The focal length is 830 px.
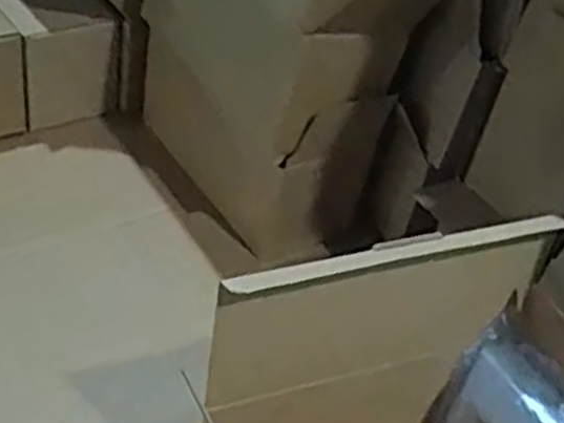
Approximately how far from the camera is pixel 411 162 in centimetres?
68.8

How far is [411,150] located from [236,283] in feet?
1.092

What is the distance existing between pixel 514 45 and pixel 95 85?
1.236 ft

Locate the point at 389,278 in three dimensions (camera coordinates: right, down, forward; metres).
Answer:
(0.056, 0.036, 0.447)

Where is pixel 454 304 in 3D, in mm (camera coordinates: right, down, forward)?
(97, 54, 481)

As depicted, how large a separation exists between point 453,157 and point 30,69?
36.5 cm

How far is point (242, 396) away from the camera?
446 mm

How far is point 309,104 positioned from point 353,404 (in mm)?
213

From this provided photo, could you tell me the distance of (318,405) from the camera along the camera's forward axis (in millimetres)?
488

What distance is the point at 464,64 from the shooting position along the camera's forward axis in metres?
0.614

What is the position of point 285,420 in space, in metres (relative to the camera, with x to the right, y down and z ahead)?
(0.002, 0.123, 0.481)

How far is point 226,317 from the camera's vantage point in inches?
15.86

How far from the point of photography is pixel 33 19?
2.346ft

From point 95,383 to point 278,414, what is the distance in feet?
0.484

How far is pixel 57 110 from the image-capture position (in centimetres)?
76.8

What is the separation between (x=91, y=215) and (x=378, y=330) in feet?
1.003

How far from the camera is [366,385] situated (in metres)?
0.495

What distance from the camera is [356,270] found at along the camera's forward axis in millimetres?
415
